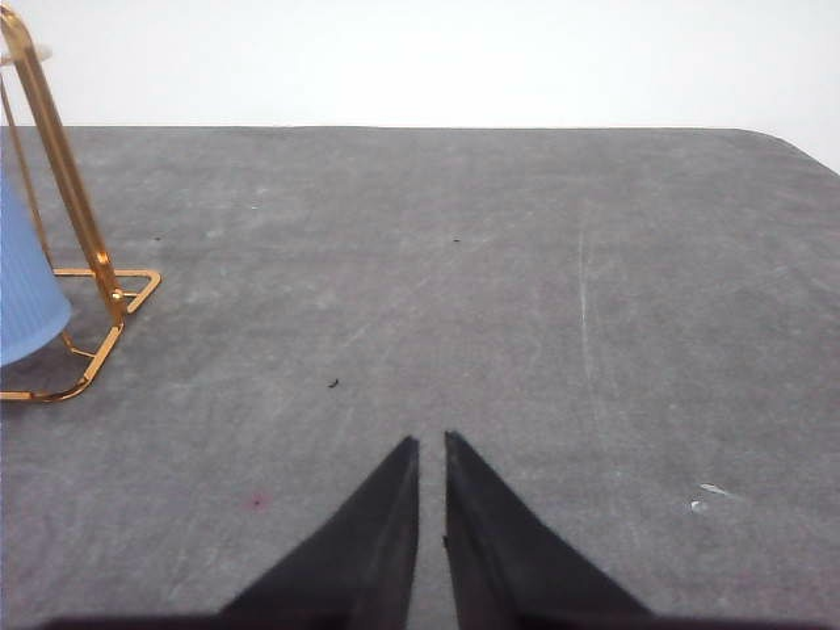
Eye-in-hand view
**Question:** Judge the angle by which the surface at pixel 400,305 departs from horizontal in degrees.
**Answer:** 0

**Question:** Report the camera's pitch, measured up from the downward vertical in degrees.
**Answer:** 56

